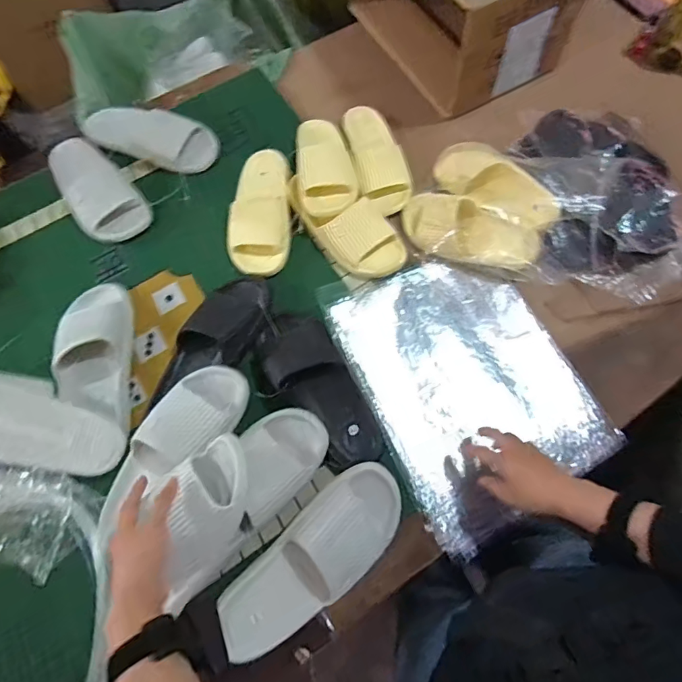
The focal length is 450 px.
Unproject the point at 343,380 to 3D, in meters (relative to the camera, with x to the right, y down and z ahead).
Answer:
(0.007, 0.053, 0.672)

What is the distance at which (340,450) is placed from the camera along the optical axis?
25.93 inches

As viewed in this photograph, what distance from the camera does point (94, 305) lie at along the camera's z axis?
755 millimetres

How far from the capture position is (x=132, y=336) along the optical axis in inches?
29.39

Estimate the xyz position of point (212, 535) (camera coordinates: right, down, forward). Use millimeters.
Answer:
(-136, 209, 551)

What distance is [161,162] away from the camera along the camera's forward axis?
837 mm

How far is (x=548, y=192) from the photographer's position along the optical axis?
2.138 ft

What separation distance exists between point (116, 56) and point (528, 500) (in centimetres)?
121.5

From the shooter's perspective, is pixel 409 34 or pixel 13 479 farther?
pixel 409 34

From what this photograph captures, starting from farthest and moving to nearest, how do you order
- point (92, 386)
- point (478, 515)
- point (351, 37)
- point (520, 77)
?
point (351, 37), point (520, 77), point (92, 386), point (478, 515)

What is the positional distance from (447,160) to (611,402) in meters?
0.493

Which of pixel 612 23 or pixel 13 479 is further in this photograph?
pixel 612 23

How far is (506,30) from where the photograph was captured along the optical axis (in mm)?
662

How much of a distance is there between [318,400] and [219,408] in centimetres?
13.2

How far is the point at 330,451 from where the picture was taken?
657 millimetres

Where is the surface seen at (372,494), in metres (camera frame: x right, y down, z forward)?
(0.045, 0.192, 0.609)

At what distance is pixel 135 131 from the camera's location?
826 millimetres

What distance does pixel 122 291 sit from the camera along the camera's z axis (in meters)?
0.768

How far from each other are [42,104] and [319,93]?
135.1 centimetres

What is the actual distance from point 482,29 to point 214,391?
680mm

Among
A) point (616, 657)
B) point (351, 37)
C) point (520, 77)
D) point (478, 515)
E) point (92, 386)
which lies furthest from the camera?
point (351, 37)

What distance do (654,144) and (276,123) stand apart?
822 millimetres

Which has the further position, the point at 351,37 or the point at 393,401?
the point at 351,37
